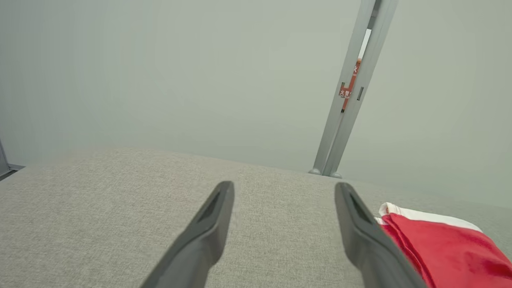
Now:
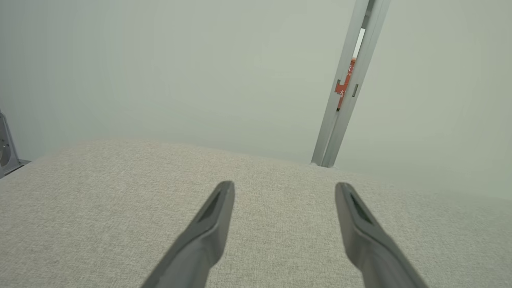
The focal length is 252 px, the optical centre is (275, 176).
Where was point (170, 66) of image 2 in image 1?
[165, 67]
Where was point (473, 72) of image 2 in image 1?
[484, 75]
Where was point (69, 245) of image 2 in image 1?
[43, 281]
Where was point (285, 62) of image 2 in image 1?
[287, 63]
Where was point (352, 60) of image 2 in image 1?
[358, 61]
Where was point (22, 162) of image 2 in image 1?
[12, 167]
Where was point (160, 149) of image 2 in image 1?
[153, 159]
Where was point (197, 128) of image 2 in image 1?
[194, 132]
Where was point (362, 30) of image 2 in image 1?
[368, 31]
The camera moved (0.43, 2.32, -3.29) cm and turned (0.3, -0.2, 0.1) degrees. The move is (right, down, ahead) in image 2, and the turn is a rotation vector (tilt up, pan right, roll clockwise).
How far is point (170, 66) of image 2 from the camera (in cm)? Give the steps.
Same point in image 1: (165, 67)
Lens distortion: small
Corrected for the turn = (165, 67) rotated by (-0.3, 0.2, -0.1) degrees = (166, 69)
Disparity in x = 166 - 170 = -4 px, too small to triangulate
Depth by eye ≈ 67.1 cm
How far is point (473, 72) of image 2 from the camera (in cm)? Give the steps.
Same point in image 1: (484, 75)
Lens distortion: too large to triangulate
Depth by eye ≈ 67.6 cm
